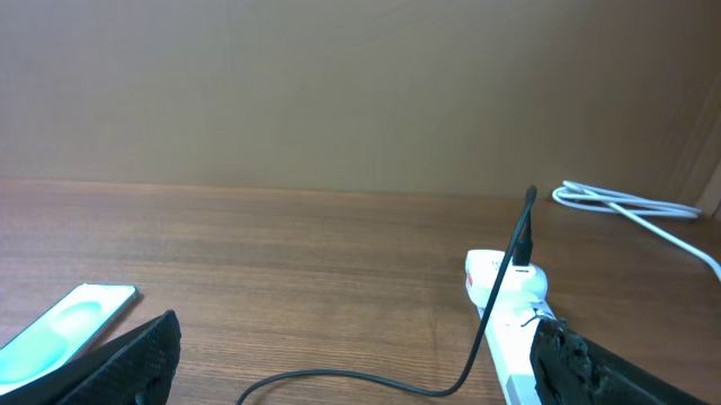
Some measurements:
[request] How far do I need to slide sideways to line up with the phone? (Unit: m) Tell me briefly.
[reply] From here, 0.274 metres left.
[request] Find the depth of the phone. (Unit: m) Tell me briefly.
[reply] 0.339 metres.
